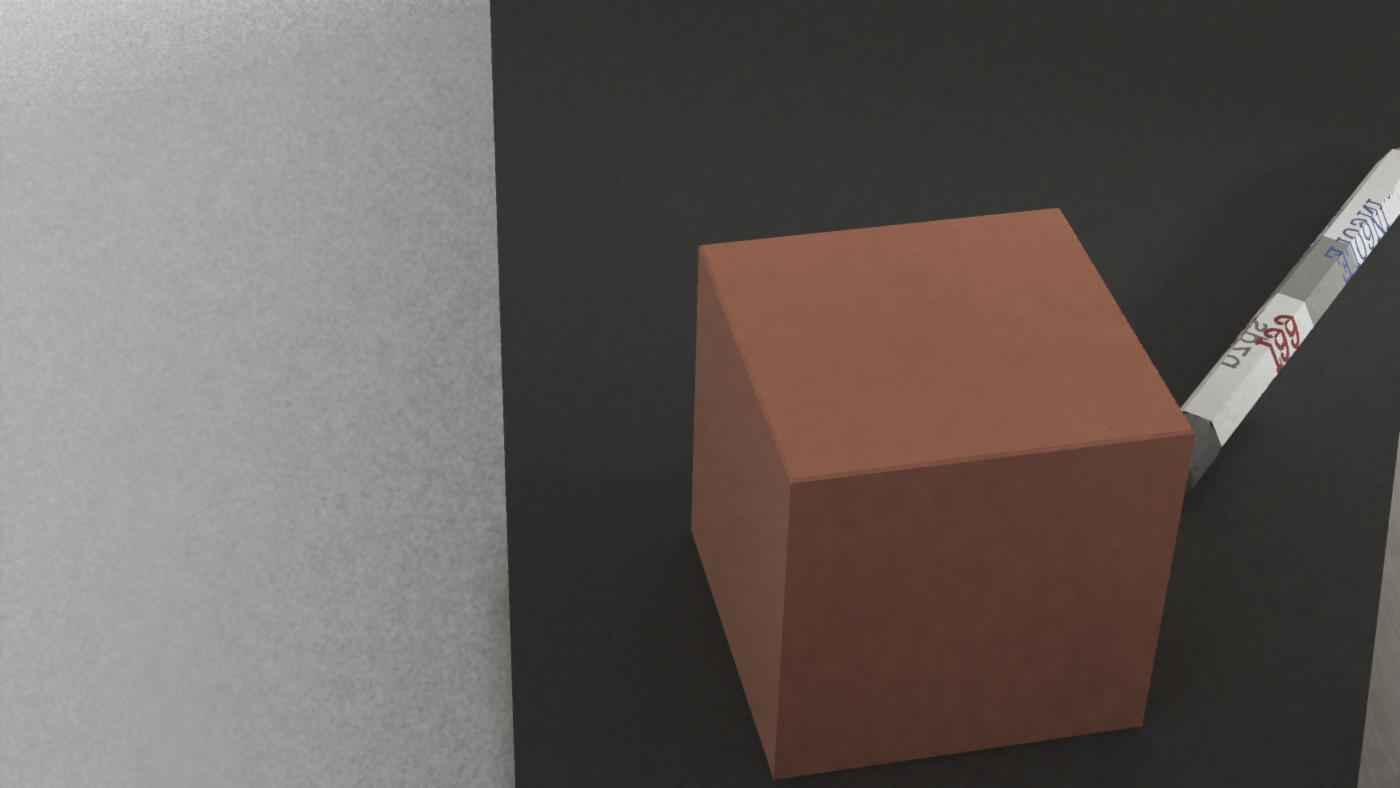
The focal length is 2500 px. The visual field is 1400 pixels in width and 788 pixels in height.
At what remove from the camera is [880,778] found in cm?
34.2

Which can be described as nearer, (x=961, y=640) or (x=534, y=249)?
(x=961, y=640)

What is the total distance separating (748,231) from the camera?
0.448 metres

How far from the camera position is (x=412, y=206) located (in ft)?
0.727

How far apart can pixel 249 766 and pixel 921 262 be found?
0.480 ft

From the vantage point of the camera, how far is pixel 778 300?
0.339 m

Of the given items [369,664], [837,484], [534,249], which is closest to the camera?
[369,664]

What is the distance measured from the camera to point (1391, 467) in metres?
0.398

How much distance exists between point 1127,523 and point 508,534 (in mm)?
101

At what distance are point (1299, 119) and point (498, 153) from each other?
155 mm

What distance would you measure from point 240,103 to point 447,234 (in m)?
0.036

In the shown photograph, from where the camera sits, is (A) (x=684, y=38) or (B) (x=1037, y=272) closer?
(B) (x=1037, y=272)

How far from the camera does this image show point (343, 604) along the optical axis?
23.5 centimetres

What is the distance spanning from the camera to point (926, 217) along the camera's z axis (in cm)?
45.3

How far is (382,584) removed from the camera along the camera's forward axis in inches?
9.46

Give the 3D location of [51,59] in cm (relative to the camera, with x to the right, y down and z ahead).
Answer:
(-4.6, -2.4, 17.6)

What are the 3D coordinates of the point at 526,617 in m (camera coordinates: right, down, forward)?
(-0.025, 0.033, 0.366)
